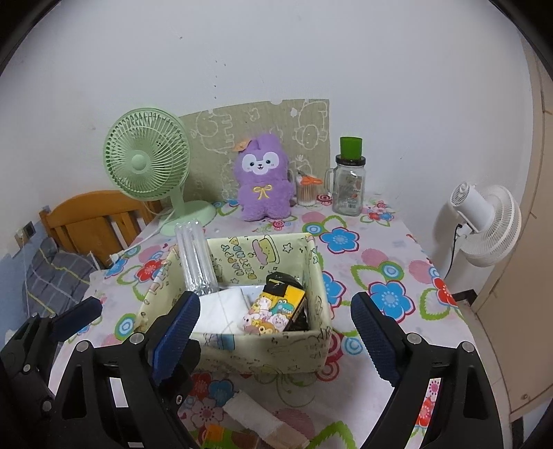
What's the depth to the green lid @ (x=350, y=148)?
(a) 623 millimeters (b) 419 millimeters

b

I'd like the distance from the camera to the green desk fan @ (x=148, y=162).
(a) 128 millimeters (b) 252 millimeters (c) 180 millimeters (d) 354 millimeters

d

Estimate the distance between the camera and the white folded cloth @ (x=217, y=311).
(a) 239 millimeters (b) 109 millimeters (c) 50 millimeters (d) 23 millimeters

a

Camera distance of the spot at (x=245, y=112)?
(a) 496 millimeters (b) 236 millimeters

a

